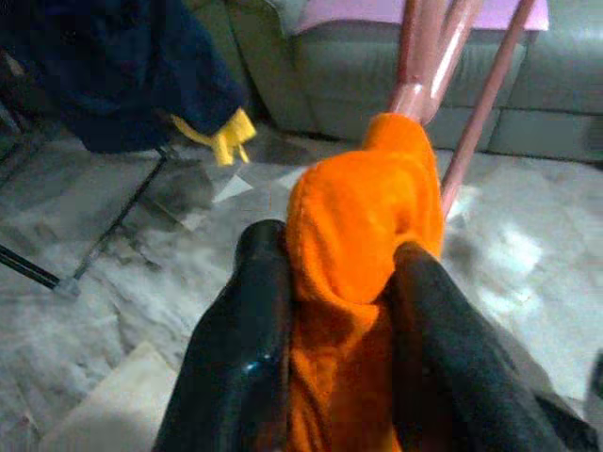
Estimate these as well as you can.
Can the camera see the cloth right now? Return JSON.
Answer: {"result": true}
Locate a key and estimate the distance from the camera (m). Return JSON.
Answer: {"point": null, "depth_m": null}
